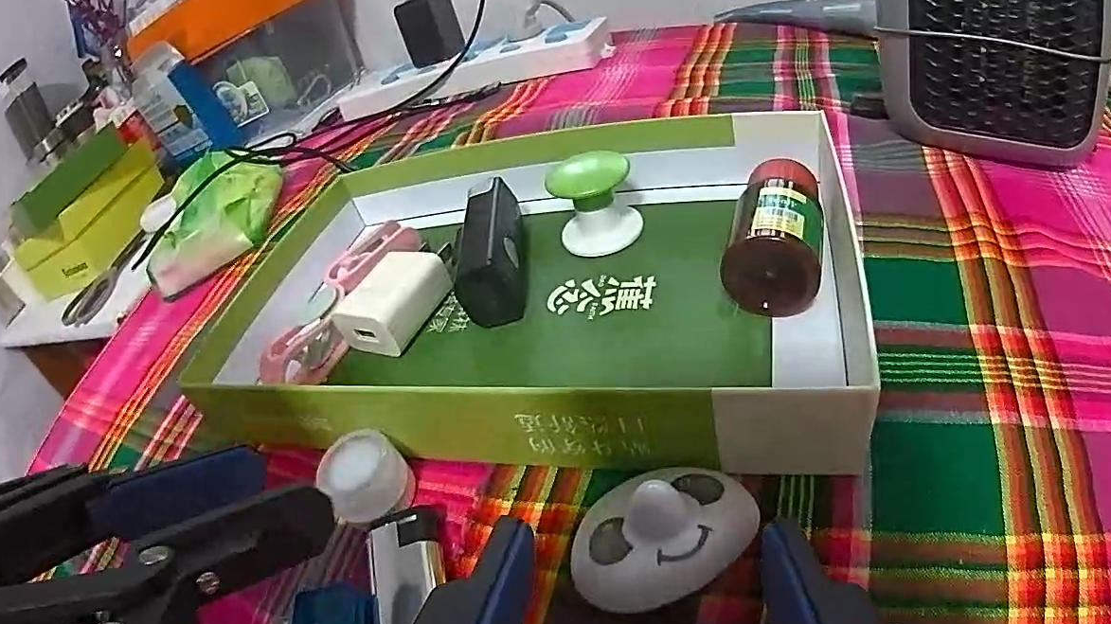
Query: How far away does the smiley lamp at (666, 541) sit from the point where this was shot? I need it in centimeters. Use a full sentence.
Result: The smiley lamp at (666, 541) sits 12.0 centimetres from the camera.
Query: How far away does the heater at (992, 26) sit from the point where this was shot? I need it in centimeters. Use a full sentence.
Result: The heater at (992, 26) sits 18.2 centimetres from the camera.
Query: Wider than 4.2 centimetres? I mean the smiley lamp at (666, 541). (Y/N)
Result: N
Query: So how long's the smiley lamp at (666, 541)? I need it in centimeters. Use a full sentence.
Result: The longest visible dimension of the smiley lamp at (666, 541) is 4.4 centimetres.
